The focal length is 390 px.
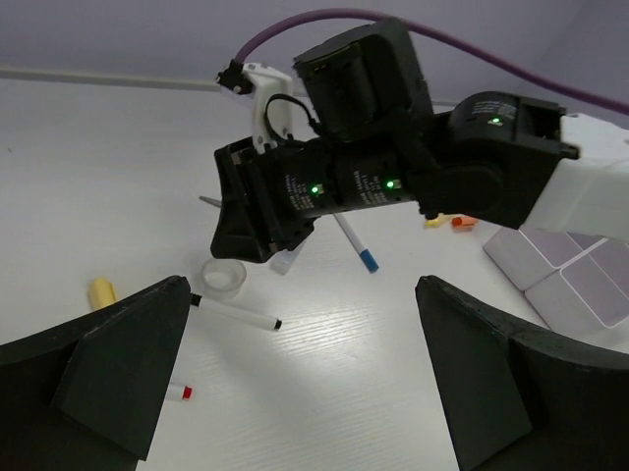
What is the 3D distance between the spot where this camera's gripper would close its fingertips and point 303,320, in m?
0.30

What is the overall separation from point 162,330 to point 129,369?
23 mm

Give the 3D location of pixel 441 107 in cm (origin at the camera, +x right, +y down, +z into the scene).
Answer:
(26.7, -28.6, 81.9)

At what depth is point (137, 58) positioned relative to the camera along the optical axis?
0.59m

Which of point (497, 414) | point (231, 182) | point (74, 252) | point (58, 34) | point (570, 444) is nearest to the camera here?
point (570, 444)

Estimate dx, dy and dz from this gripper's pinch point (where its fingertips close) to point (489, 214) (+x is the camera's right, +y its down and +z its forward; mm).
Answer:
(115, -33, 92)

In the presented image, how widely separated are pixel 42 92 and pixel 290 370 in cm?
49.8

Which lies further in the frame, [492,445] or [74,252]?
[74,252]

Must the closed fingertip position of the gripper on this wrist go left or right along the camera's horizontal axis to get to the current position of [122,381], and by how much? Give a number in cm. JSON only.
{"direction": "left", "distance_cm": 4.5}

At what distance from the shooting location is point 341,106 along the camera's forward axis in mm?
237

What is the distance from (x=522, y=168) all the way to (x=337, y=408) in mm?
298

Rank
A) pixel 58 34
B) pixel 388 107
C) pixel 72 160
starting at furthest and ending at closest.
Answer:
1. pixel 58 34
2. pixel 72 160
3. pixel 388 107

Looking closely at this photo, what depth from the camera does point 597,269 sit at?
20.35 inches

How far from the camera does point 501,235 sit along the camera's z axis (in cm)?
56.9

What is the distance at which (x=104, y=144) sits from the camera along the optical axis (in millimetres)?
499

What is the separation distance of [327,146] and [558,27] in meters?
0.80

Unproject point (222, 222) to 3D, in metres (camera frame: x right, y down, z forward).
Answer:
(-0.084, -0.016, 0.340)

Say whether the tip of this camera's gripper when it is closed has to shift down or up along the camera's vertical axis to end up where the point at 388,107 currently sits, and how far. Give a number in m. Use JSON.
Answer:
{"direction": "up", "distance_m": 0.097}

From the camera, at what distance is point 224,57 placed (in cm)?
62.9

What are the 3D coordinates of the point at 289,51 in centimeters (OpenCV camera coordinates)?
(-4.8, -32.6, 65.7)

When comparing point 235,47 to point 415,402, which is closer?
point 415,402

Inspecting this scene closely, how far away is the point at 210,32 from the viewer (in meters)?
0.59

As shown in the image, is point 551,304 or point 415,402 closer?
point 415,402

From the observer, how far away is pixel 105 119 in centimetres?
52.5

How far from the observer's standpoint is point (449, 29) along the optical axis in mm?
714

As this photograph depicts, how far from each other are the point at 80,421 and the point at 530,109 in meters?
0.27

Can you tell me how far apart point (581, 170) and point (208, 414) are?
1.156 feet
